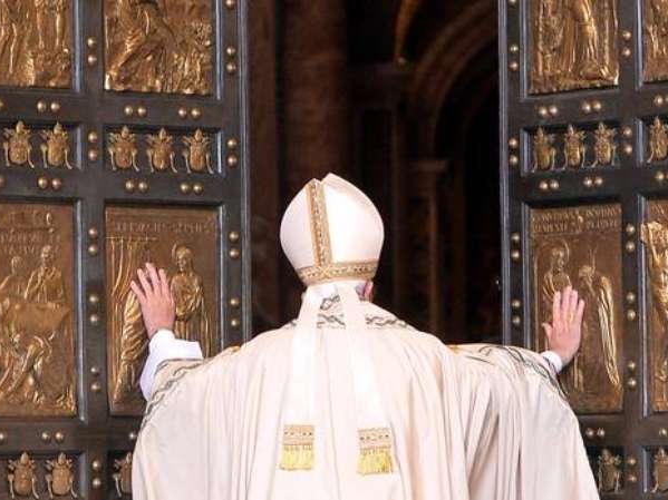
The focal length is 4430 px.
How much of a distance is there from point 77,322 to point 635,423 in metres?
1.80

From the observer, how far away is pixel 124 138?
14370 mm

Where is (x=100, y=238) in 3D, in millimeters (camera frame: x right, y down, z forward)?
(-748, -36, 14237)

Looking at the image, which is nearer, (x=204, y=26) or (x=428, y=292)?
(x=204, y=26)

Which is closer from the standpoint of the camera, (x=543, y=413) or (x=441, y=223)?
(x=543, y=413)

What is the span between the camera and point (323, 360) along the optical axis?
42.0 ft

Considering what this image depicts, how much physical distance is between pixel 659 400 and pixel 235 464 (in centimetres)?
171

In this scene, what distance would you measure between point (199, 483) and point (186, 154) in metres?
1.69

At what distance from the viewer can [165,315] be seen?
14.3 metres

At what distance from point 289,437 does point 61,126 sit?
6.52ft

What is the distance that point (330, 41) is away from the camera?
80.3ft

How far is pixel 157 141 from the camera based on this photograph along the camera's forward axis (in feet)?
47.5

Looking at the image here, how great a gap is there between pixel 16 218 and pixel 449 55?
73.9 ft

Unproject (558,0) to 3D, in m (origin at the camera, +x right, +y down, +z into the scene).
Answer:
(0.74, -0.82, 14.55)

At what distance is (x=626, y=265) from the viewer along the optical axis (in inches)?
557

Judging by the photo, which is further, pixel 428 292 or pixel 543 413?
pixel 428 292

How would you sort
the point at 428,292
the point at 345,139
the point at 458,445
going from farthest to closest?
the point at 428,292 → the point at 345,139 → the point at 458,445

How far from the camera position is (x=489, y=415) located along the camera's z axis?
43.3 ft

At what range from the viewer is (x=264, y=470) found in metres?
12.7

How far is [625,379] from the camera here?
14.1 meters

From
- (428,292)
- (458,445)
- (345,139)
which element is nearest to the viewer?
(458,445)

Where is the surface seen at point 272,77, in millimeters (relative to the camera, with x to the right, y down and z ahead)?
(-311, -876, 22470)

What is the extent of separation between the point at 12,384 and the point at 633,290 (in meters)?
1.99
